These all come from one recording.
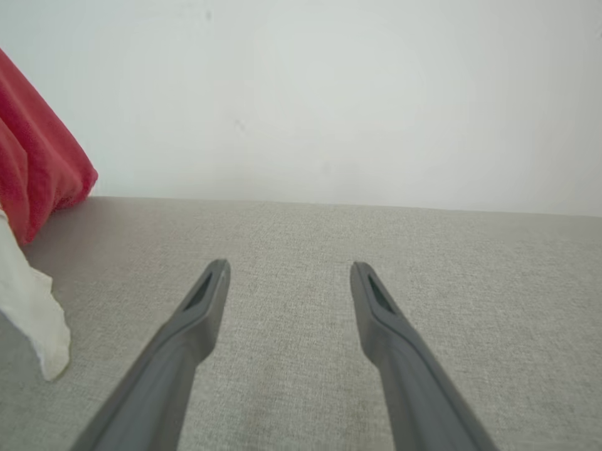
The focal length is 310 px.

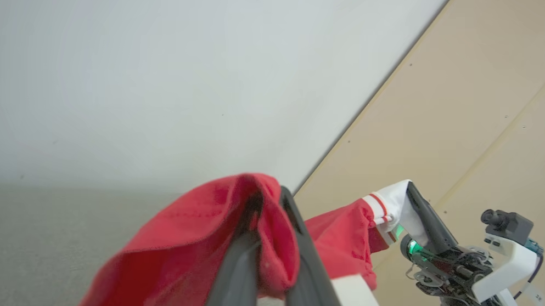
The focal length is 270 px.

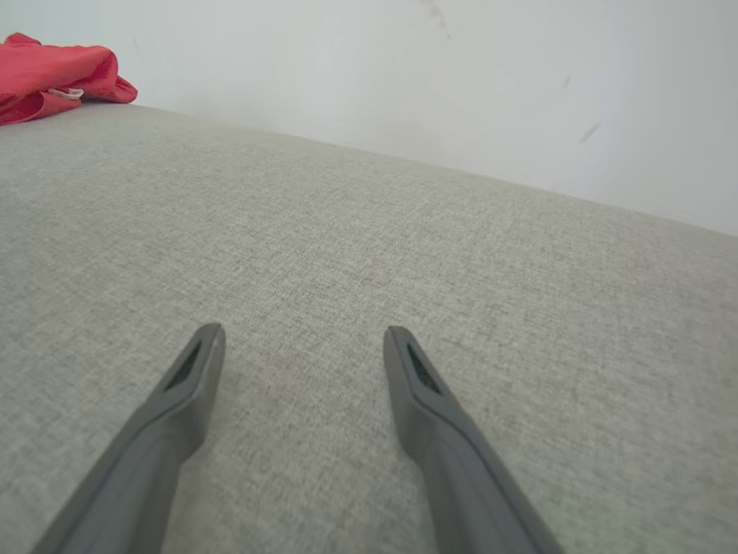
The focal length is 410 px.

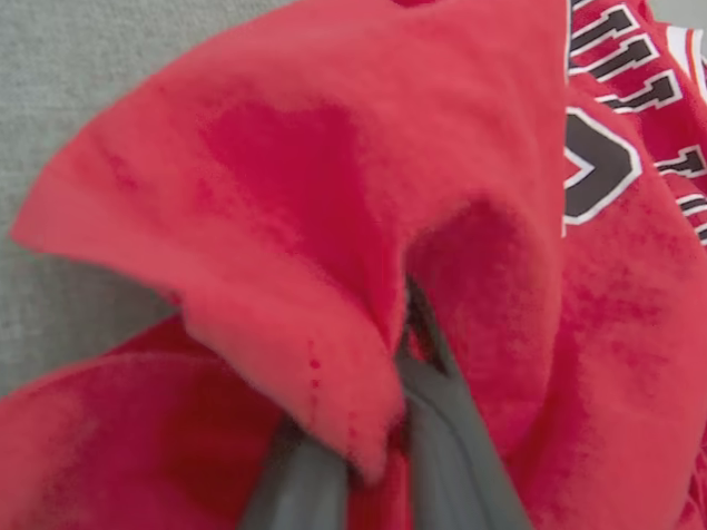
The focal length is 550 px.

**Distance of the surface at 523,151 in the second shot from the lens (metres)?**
approx. 1.129 m

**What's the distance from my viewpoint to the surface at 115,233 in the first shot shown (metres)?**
approx. 0.331 m

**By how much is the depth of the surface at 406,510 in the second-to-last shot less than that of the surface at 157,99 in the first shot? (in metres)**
0.493 m

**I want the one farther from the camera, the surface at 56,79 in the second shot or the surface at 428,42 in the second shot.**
the surface at 428,42 in the second shot

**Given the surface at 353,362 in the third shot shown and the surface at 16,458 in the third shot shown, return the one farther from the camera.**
the surface at 353,362 in the third shot shown

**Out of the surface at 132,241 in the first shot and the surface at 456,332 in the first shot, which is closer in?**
the surface at 456,332 in the first shot

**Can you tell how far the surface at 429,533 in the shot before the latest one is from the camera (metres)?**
approx. 0.072 m

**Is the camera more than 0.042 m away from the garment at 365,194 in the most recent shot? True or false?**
true

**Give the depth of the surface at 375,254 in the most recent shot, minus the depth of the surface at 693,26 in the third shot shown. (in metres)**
-0.247 m

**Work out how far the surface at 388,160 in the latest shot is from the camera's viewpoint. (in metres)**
approx. 0.084 m

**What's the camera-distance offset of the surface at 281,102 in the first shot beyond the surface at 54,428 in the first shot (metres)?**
approx. 0.382 m

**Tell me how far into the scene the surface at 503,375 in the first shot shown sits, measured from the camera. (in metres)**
approx. 0.165 m

